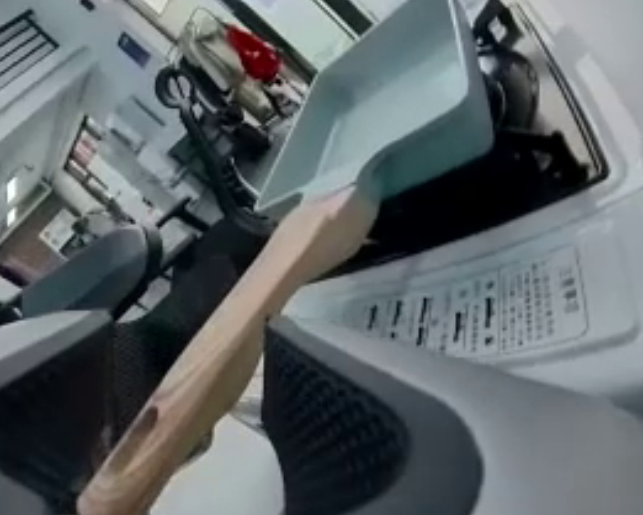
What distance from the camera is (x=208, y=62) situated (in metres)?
3.09

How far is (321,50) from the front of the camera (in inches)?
132.26

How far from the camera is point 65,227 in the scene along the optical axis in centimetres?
574.9

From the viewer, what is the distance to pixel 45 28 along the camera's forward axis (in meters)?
3.39

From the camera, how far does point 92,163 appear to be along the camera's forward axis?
5.46 m

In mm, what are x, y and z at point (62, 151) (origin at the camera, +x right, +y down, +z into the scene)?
(-4500, -1670, 5283)

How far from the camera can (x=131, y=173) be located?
16.096 ft

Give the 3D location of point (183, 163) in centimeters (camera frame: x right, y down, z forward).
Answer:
(-168.0, -112.1, 431.0)

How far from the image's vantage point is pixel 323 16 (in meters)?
3.02

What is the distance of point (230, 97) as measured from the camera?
134.53 inches

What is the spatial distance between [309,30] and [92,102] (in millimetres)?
3593

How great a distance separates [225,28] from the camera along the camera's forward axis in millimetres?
2919

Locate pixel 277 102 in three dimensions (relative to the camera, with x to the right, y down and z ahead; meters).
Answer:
(-0.365, -1.452, 3.339)
